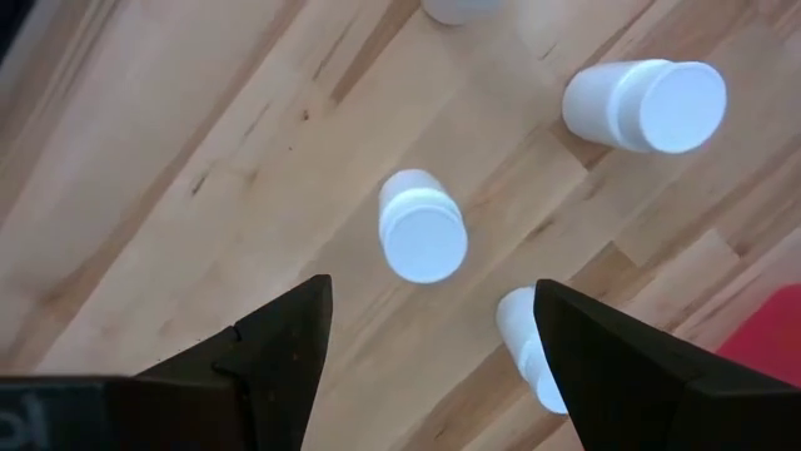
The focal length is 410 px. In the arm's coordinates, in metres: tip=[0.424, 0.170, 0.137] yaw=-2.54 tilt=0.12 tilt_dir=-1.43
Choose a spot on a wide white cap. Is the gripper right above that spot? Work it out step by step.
Wide white cap: pixel (421, 226)
Going straight down, the gripper lands at: (420, 238)
Gap right in the image ≈ 0.000 m
Gap up in the image ≈ 0.005 m
Image right, in the arm's axes = (cos(yaw), sin(yaw)) = (cos(-2.54), sin(-2.54)) = (-0.824, -0.566)
Image up, in the arm's axes = (-sin(yaw), cos(yaw)) = (0.566, -0.824)
Move = gap right × image right + gap up × image up = 0.000 × (-0.824, -0.566) + 0.005 × (0.566, -0.824) = (0.003, -0.004) m
Goal = tip + move = (0.424, 0.170) + (0.003, -0.004) = (0.427, 0.166) m
Distance to move = √(0.003² + (-0.004)²) = 0.005 m
Lined up (within 0.02 m)? 0.005 < 0.02, so yes
